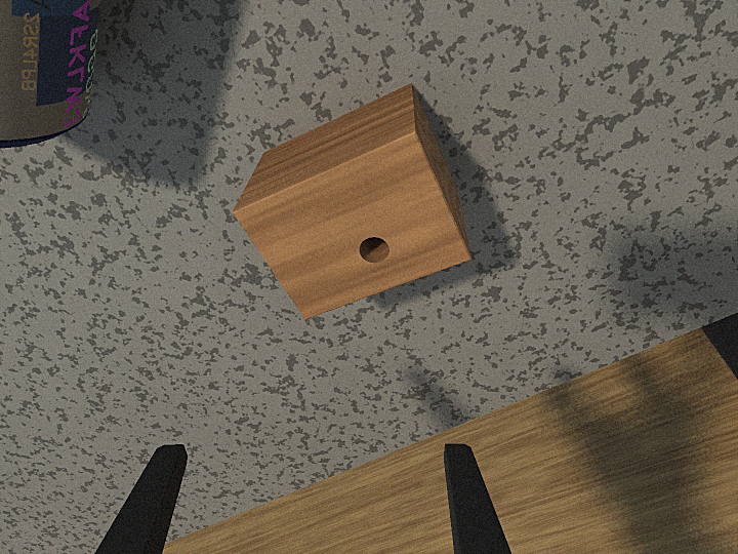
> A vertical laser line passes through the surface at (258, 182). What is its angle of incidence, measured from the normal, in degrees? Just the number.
90
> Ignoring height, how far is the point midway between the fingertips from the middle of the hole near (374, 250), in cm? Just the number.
2.3
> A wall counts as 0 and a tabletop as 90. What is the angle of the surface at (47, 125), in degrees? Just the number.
23
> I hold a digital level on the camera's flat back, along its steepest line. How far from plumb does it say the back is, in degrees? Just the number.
56
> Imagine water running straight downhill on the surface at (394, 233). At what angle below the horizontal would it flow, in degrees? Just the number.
0
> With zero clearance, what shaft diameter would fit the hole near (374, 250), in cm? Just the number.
1.0
